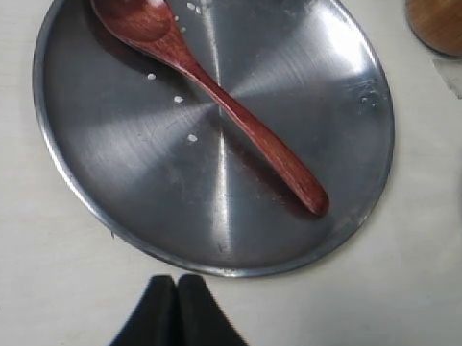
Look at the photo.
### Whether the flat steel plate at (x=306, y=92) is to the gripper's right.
yes

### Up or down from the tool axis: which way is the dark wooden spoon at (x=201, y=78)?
The gripper should go up.

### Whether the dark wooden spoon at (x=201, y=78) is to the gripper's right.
yes

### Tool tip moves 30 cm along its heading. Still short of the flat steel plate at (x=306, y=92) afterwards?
no

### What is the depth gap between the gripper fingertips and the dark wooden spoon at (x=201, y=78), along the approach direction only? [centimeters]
15.4 cm more.

